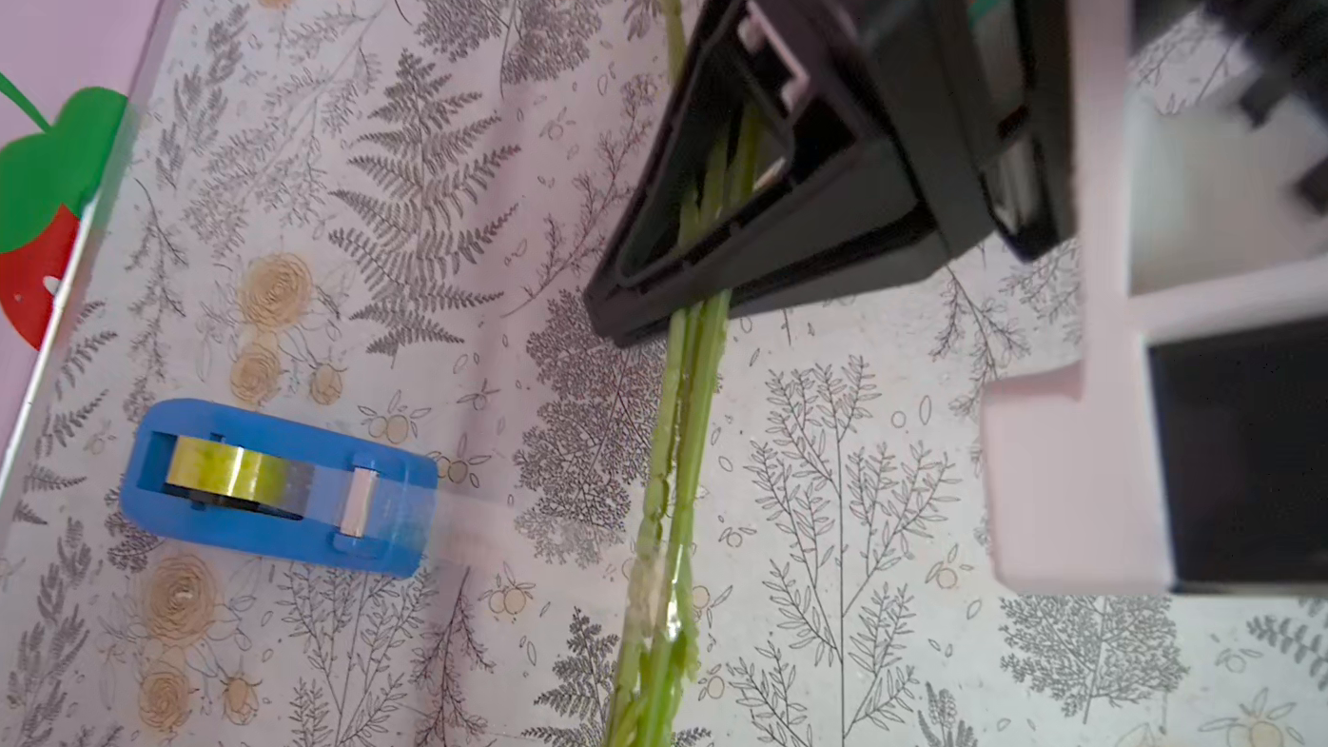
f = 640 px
(1) Depth reading at the blue tape dispenser?
A. 12 cm
B. 17 cm
C. 24 cm
Solution: C
(2) I'm curious how long the blue tape dispenser is.
A. 7 cm
B. 4 cm
C. 12 cm
D. 21 cm
Solution: C
